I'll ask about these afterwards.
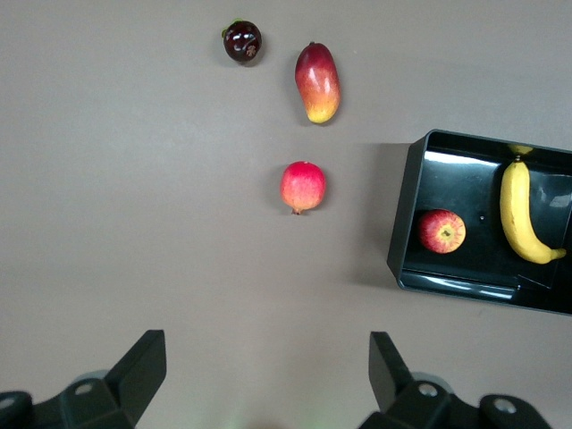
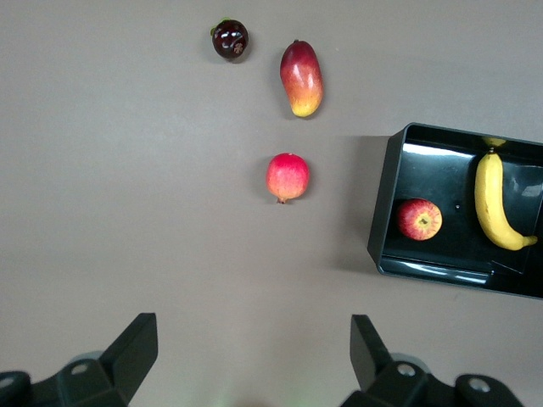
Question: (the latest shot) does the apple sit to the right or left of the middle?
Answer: right

